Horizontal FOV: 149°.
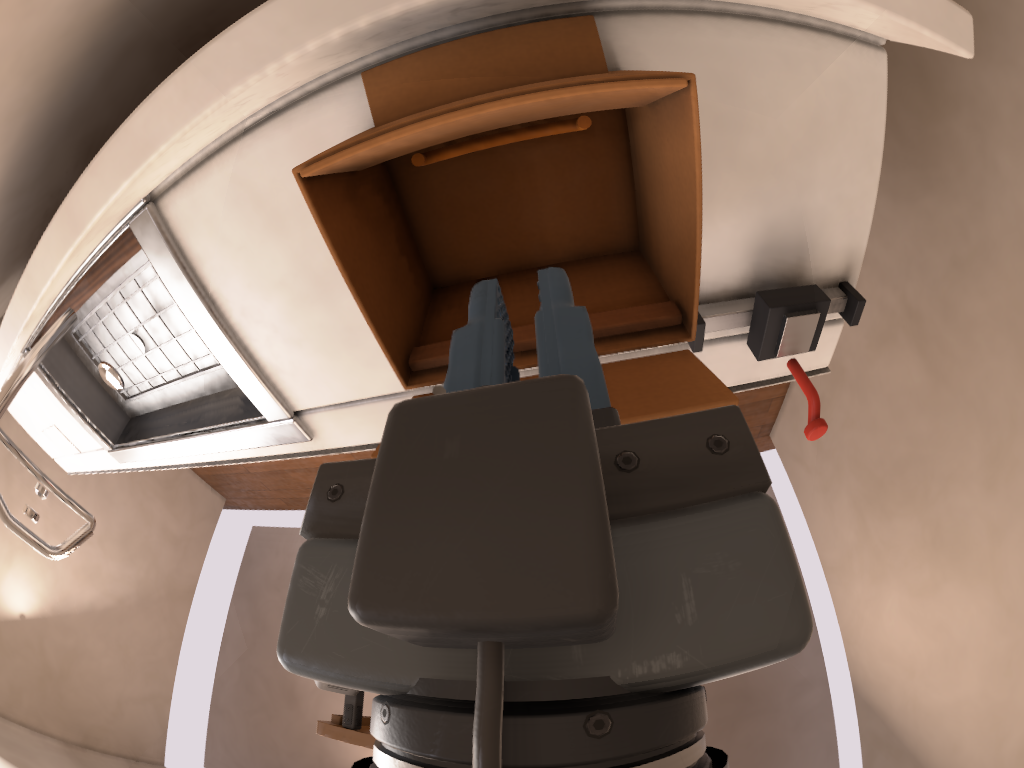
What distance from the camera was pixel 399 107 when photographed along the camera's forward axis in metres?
0.27

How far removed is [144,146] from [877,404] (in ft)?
6.87

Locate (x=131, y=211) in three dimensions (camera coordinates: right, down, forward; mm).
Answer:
(-551, -250, 333)

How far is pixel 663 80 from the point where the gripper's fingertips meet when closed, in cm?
17.1

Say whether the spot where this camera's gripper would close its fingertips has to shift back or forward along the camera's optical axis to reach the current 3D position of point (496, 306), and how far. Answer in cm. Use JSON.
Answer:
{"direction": "back", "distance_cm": 2.1}

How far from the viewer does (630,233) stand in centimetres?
42.4

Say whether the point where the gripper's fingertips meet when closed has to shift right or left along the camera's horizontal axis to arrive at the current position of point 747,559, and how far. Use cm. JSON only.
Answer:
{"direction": "right", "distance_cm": 3.1}

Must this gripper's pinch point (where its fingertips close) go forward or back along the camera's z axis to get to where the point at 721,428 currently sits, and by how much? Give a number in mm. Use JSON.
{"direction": "back", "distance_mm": 88}

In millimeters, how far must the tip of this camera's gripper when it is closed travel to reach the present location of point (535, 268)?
321

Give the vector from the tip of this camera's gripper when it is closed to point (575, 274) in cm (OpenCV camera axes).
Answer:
(6.7, -9.1, 27.2)

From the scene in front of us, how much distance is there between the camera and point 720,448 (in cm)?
6.4

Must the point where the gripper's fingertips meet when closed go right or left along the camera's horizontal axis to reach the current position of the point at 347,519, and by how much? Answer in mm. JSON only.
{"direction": "left", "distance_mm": 39}

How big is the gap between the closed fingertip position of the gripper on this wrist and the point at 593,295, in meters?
0.26

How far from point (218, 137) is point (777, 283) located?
30.32 inches

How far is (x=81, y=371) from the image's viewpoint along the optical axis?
27.21 inches

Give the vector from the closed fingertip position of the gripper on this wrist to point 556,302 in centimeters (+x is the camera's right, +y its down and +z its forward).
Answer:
(0.9, 0.6, -3.0)

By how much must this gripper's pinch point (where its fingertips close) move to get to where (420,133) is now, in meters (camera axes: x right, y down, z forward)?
(-0.062, -0.124, 0.051)

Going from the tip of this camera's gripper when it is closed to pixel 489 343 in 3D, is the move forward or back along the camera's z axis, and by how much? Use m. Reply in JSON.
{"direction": "back", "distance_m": 0.037}

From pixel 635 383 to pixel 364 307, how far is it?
0.715ft

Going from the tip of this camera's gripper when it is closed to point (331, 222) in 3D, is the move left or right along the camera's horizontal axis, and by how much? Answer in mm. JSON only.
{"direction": "left", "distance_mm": 139}
